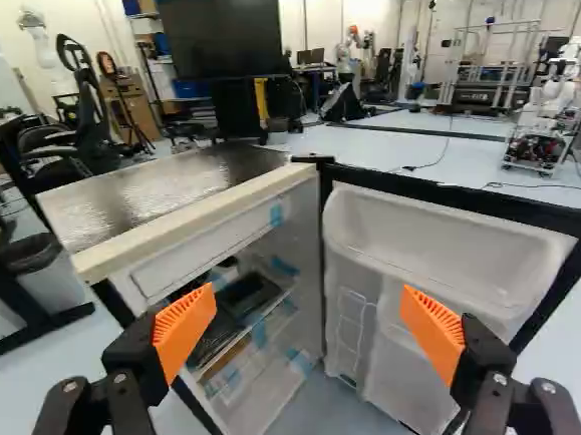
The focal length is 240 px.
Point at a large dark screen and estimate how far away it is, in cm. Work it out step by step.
Pixel: (223, 37)
Opposite edges: (168, 41), (279, 29)
Span in the image = sqrt((279 - 168)**2 + (41 - 29)**2) = 112 px
Real span ~ 155.1 cm
Depth = focal length * real span / span in the image = 240 * 155.1 / 112 = 332.4 cm
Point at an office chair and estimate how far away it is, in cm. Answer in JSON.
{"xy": [64, 141], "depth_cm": 128.8}
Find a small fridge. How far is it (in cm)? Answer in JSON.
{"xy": [169, 191], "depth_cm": 43.2}
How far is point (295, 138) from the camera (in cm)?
408.9
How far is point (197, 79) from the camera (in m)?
3.556
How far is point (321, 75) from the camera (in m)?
6.140
